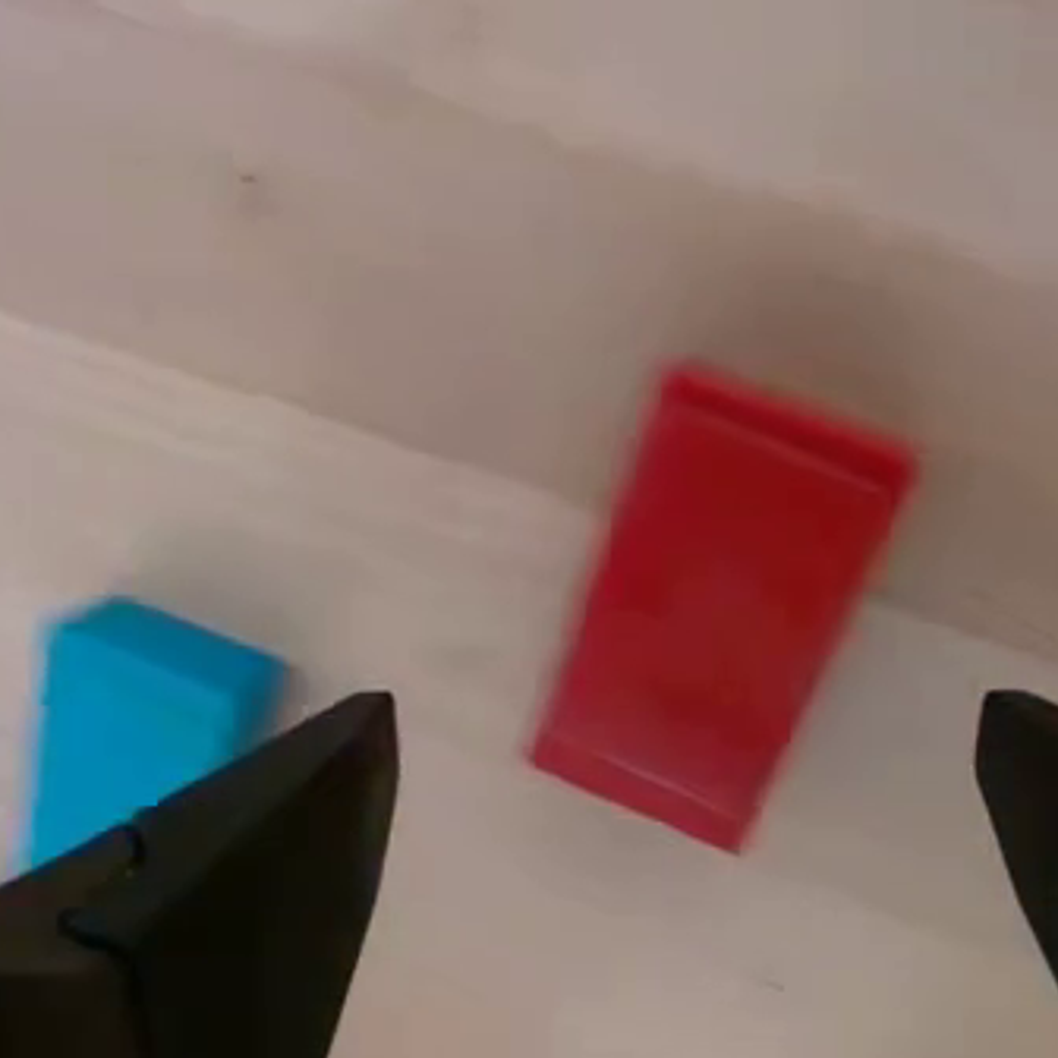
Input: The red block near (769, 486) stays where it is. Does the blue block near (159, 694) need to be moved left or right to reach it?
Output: right
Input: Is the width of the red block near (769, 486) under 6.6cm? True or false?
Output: true
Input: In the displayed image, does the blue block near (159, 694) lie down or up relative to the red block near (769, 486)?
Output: down
